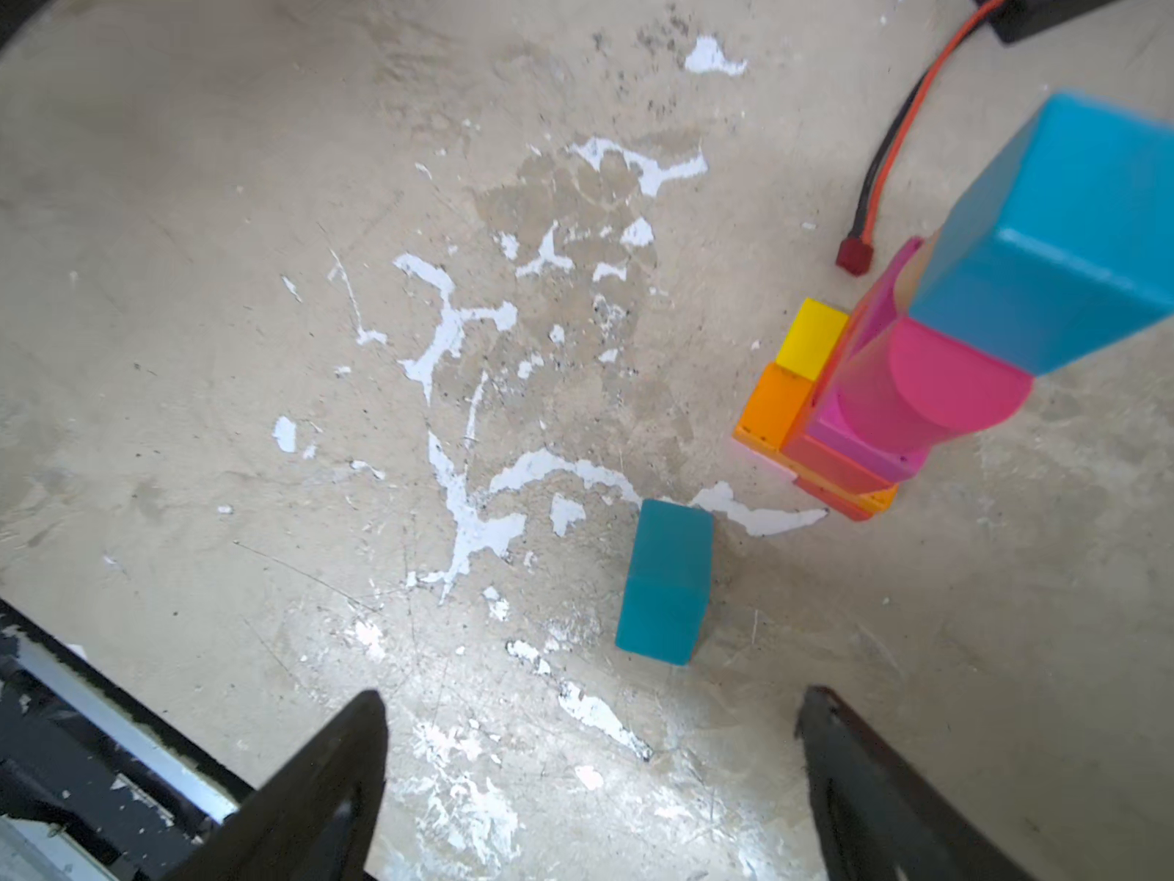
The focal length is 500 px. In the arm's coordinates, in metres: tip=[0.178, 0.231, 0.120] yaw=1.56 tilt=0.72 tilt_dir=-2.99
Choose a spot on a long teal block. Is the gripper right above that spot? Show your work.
Long teal block: pixel (1073, 236)
Spot straight below the gripper: (622, 643)
Gap right in the image ≈ 0.082 m
Gap up in the image ≈ 0.074 m
Image right, in the arm's axes = (cos(yaw), sin(yaw)) = (cos(1.56), sin(1.56)) = (0.011, 1.000)
Image up, in the arm's axes = (-sin(yaw), cos(yaw)) = (-1.000, 0.011)
Move = gap right × image right + gap up × image up = 0.082 × (0.011, 1.000) + 0.074 × (-1.000, 0.011) = (-0.073, 0.083) m
New position = tip + move = (0.178, 0.231) + (-0.073, 0.083) = (0.105, 0.314) m
Length of the move = √((-0.073)² + 0.083²) = 0.111 m
Lined up (within 0.02 m)? 0.111 ≥ 0.02, so no
